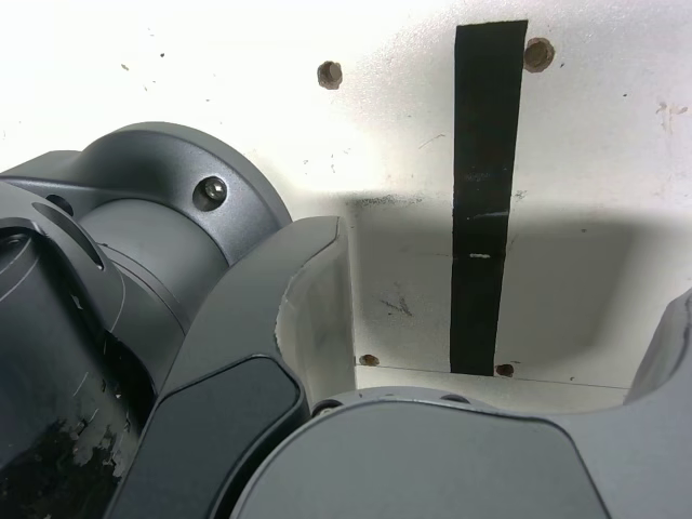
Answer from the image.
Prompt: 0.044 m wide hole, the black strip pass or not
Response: yes

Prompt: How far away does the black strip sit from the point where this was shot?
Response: around 0.15 m

